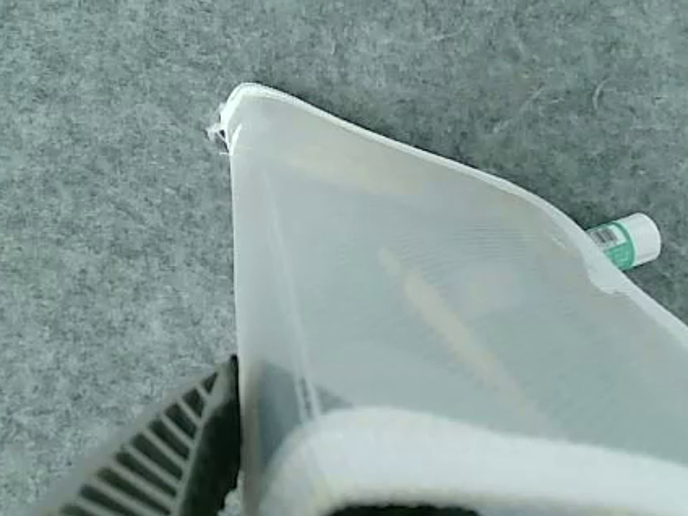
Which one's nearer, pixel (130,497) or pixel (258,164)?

Pixel (130,497)

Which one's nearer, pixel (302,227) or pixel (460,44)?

Pixel (302,227)

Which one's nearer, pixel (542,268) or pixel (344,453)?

Pixel (344,453)

